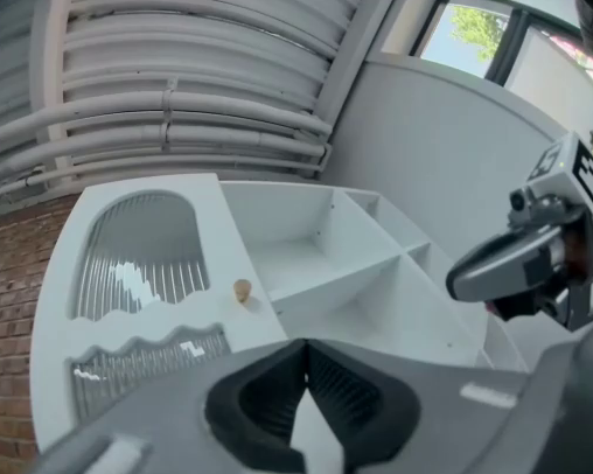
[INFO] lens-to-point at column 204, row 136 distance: 781 millimeters
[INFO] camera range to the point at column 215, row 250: 231 millimeters
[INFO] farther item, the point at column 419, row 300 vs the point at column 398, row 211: the point at column 398, row 211
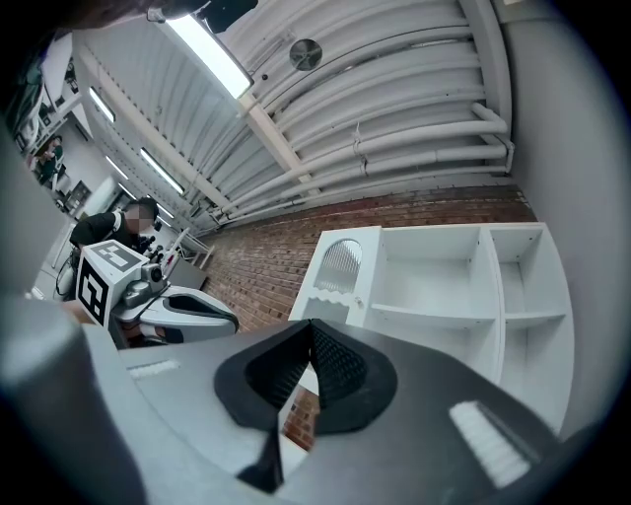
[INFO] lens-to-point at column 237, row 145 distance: 1601 millimeters
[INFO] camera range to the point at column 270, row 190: 1581 millimeters
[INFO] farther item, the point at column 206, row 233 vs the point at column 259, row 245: the point at column 206, row 233
